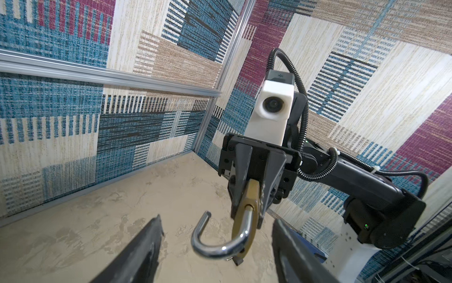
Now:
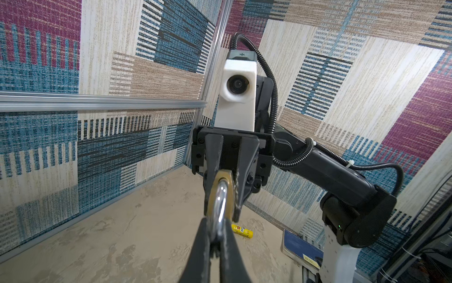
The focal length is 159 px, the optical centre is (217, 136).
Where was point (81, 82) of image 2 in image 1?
[110, 57]
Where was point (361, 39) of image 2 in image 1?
[390, 43]
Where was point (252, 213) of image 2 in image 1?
hidden
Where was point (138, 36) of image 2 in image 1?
[166, 17]
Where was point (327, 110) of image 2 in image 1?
[344, 113]
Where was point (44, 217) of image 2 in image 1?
[65, 181]
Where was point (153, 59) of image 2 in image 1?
[177, 42]
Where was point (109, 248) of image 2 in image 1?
[121, 217]
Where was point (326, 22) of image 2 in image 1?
[355, 22]
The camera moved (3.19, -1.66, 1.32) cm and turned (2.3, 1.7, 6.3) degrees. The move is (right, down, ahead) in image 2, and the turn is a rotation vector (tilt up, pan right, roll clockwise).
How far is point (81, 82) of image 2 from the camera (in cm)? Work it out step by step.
In image 1: (110, 57)
Lens distortion: small, but non-square pixels can throw off triangulation
Estimated depth ≈ 41.1 cm
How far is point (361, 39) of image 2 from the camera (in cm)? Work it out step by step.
In image 1: (390, 43)
Lens distortion: small, but non-square pixels can throw off triangulation
Estimated depth ≈ 55.6 cm
